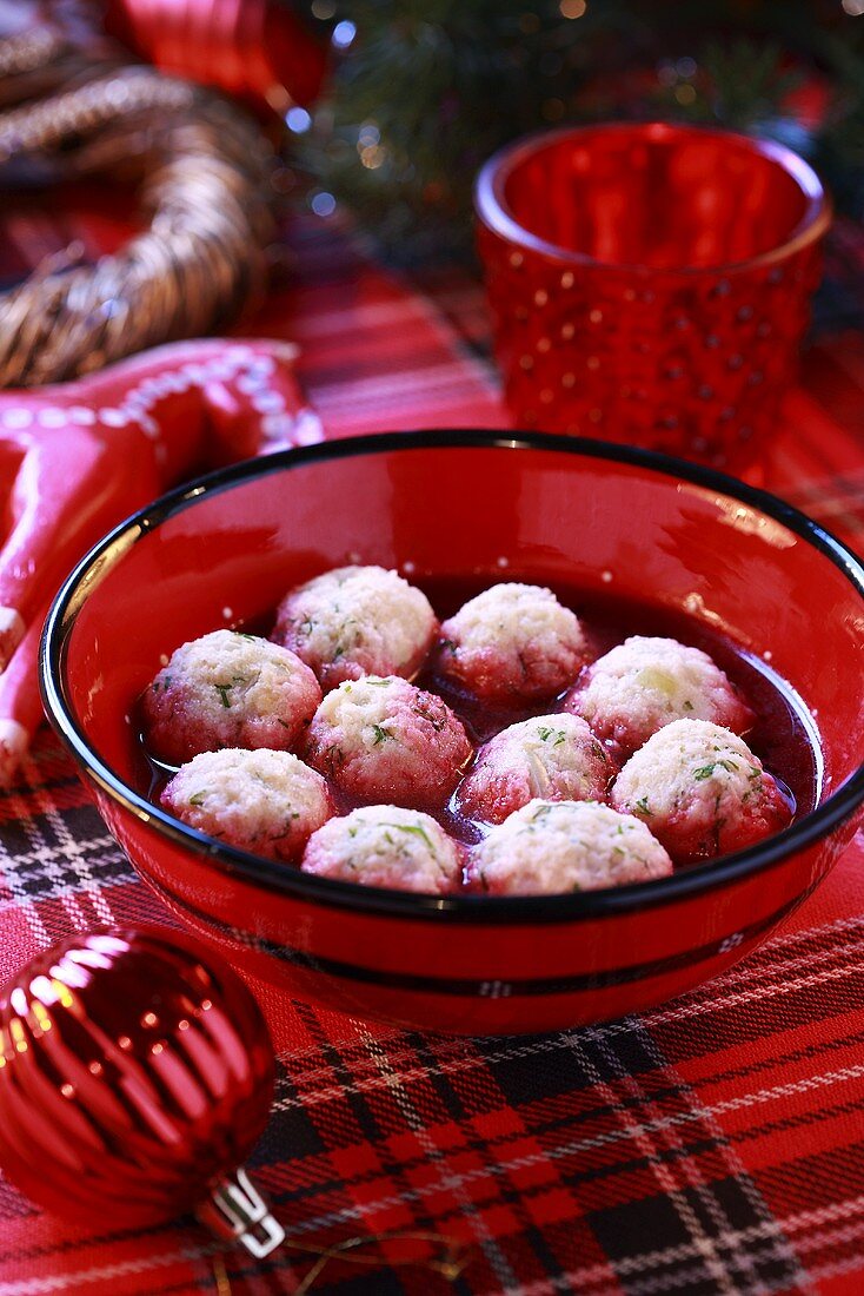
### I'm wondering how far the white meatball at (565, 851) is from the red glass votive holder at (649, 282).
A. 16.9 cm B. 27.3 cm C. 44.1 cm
A

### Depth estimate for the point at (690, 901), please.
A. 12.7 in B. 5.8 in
A

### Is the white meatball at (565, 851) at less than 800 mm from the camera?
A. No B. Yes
B

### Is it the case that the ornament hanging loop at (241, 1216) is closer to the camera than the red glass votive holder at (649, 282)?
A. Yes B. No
A

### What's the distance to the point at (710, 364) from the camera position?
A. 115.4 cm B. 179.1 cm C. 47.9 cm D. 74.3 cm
C

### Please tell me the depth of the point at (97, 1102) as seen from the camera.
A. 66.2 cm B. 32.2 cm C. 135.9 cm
B

